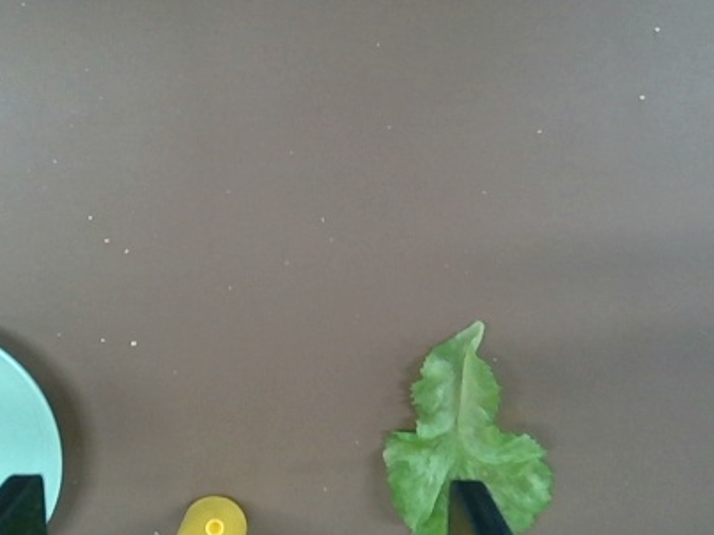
**distance camera the surface at x=456, y=264
Give it in centimeters.**
Roughly 49.1 centimeters.

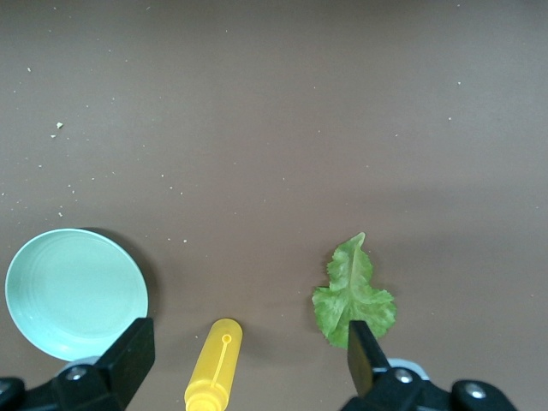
**distance camera the surface at x=98, y=255
Give it in centimeters.**
Roughly 46.1 centimeters.

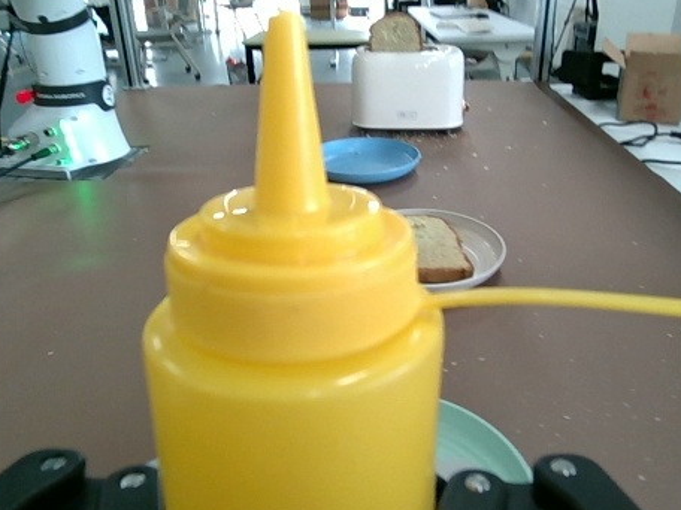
**distance camera the surface at x=384, y=32
Give it in centimeters.**
Roughly 114.1 centimeters.

